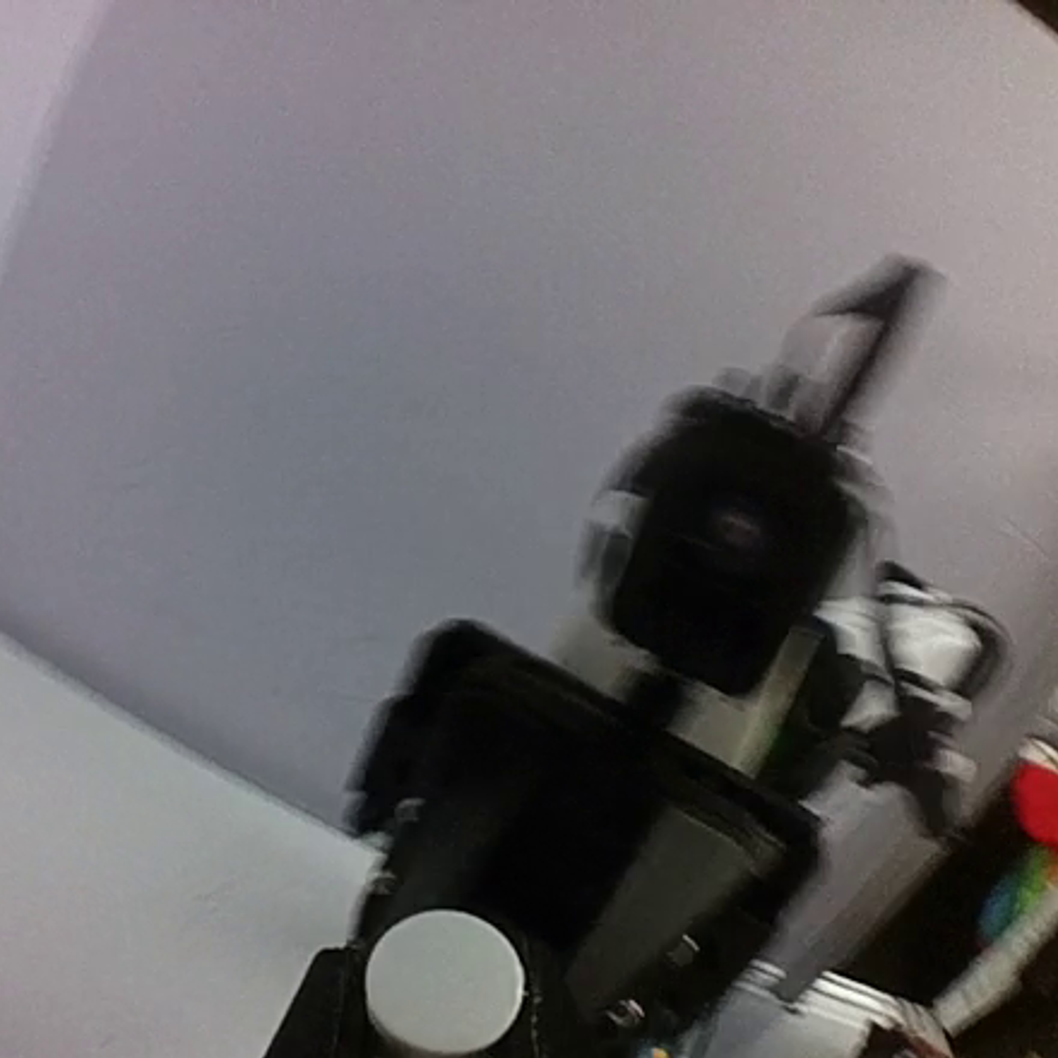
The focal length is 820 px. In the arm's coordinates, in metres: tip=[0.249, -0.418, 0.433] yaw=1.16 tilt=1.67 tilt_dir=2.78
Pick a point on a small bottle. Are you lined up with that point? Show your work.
Small bottle: at (443, 972)
Where the gripper would land if it went straight down: below the picture
Gap right in the picture ≈ -0.005 m
Gap up in the picture ≈ -0.011 m, ignoring height (the point only appears above the landing spot because of the viewpoint)
Picture right, in the arm's axes = (cos(yaw), sin(yaw)) = (cos(1.16), sin(1.16)) = (0.399, 0.917)
Picture up, in the arm's axes = (-sin(yaw), cos(yaw)) = (-0.917, 0.399)
Move = gap right · picture right + gap up · picture up = -0.005 · (0.399, 0.917) + (-0.011) · (-0.917, 0.399) = (0.008, -0.009) m
Goal = tip + move = (0.249, -0.418) + (0.008, -0.009) = (0.257, -0.427) m
Length of the move = √(0.008² + (-0.009)²) = 0.012 m
Lined up (within 0.02 m)? 0.012 < 0.02, so yes
